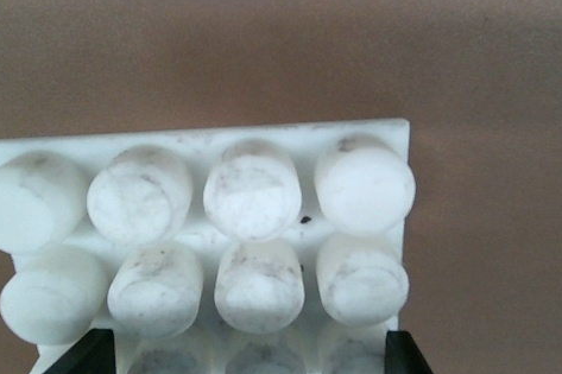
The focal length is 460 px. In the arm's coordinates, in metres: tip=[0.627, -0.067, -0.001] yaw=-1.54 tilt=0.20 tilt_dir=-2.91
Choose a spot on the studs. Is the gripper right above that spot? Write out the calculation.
Studs: pixel (156, 198)
Going straight down, the gripper lands at: (252, 336)
Error right in the image ≈ -0.024 m
Error up in the image ≈ 0.062 m
Image right, in the arm's axes = (cos(yaw), sin(yaw)) = (cos(-1.54), sin(-1.54)) = (0.031, -1.000)
Image up, in the arm's axes = (-sin(yaw), cos(yaw)) = (1.000, 0.031)
Move = error right × image right + error up × image up = -0.024 × (0.031, -1.000) + 0.062 × (1.000, 0.031) = (0.061, 0.026) m
New position = tip + move = (0.627, -0.067) + (0.061, 0.026) = (0.688, -0.041) m
Length of the move = √(0.061² + 0.026²) = 0.066 m
Lined up (within 0.02 m)? 0.066 ≥ 0.02, so no
